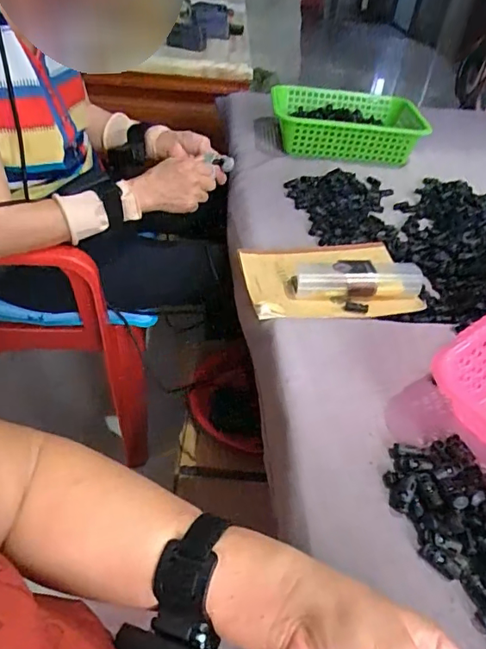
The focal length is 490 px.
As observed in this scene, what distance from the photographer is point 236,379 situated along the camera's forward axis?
27.91 inches

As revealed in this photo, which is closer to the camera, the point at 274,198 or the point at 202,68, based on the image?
the point at 274,198

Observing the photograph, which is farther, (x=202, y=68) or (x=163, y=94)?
(x=163, y=94)

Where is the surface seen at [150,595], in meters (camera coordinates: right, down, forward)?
(-0.059, 0.172, 0.309)

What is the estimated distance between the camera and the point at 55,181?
729 mm

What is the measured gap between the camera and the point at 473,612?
1.098 feet

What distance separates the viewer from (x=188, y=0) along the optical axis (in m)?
2.018

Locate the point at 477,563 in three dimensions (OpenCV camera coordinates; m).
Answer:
(0.169, 0.172, 0.351)

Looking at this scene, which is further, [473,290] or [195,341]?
[195,341]

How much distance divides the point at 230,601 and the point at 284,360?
25.3 cm

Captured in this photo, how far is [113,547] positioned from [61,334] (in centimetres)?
58.3

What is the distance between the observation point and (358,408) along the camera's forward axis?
468mm

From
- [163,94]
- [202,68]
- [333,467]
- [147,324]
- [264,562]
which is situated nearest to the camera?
[264,562]

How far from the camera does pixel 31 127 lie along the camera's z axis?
25.53 inches

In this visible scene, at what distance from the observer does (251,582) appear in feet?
0.965

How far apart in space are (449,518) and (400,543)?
1.64 inches

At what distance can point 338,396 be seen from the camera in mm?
475

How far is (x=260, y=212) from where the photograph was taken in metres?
0.794

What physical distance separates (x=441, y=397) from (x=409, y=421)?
47 mm

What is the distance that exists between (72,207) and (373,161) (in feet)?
1.892

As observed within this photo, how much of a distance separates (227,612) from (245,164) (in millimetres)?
771

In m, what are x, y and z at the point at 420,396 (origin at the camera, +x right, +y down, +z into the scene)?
(0.175, 0.071, 0.481)

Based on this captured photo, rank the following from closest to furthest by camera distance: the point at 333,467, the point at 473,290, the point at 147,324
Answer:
the point at 333,467 → the point at 473,290 → the point at 147,324
